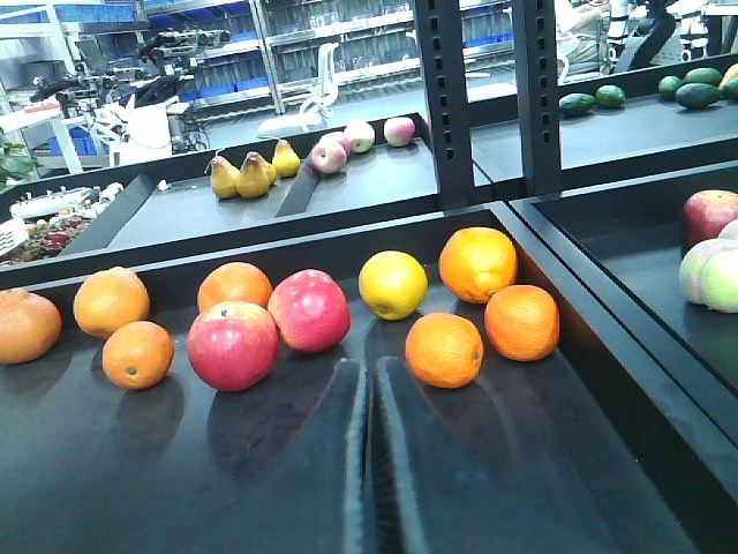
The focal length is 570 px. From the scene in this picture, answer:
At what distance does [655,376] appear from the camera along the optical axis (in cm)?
42.7

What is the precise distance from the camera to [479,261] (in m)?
0.664

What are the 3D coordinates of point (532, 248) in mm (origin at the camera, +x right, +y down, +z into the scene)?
(195, -13, 672)

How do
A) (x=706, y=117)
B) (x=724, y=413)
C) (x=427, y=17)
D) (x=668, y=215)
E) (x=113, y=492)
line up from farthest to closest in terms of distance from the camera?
(x=706, y=117) > (x=668, y=215) > (x=427, y=17) > (x=113, y=492) > (x=724, y=413)

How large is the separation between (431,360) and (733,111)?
114.7 centimetres

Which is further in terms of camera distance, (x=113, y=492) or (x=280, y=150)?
(x=280, y=150)

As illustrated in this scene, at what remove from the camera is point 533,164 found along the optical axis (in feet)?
2.677

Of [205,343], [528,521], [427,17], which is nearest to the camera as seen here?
[528,521]

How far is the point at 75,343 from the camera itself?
806mm

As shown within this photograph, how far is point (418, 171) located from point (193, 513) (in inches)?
37.57

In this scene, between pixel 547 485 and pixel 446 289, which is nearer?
pixel 547 485

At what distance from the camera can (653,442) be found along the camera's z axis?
1.347ft

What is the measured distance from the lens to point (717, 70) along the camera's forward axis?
5.004ft

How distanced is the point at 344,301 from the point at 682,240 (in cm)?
47.4

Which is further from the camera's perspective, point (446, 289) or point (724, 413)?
point (446, 289)

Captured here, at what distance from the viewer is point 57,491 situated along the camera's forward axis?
1.729 feet

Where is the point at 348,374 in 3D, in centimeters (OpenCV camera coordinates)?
(-0.3, 2.3, 11.2)

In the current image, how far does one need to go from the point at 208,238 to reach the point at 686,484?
2.436 ft

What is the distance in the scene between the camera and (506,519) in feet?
0.212

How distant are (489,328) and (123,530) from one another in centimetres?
37.0

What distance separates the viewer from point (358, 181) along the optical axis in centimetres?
130.3

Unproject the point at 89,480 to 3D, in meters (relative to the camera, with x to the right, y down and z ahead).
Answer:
(-0.256, 0.205, 0.533)

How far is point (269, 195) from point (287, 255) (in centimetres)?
52.7
